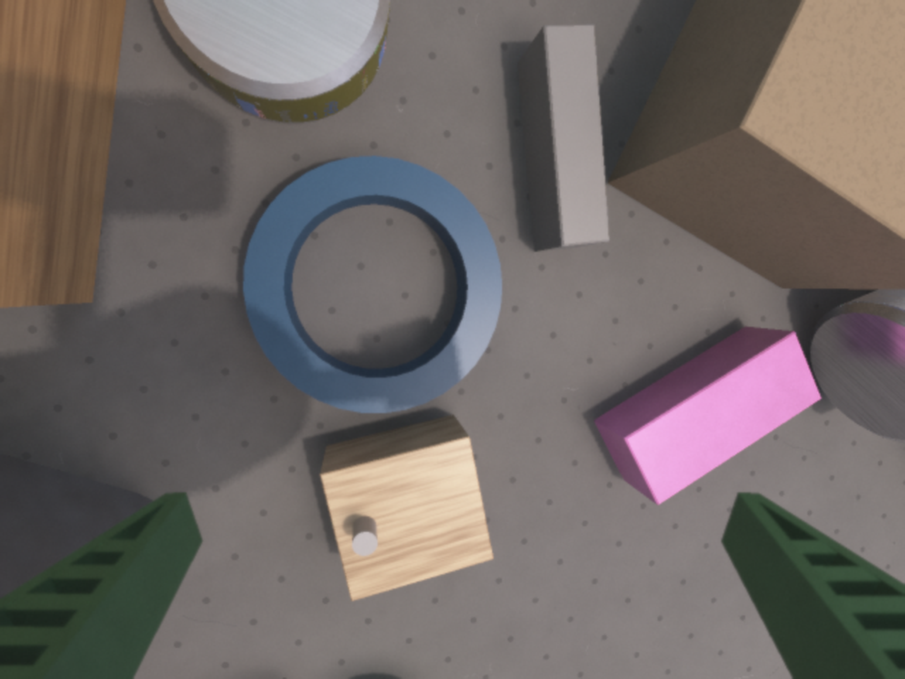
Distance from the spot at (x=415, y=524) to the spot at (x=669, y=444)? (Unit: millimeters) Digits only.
123
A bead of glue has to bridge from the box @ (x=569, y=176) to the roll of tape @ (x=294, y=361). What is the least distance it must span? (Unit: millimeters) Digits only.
25
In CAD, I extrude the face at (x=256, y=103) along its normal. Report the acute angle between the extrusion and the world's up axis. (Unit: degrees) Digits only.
90
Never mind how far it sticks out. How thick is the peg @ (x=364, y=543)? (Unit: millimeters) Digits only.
10
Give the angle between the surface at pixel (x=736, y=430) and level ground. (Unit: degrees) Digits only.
0
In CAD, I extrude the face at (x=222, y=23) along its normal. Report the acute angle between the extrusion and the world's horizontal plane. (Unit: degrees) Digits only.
90
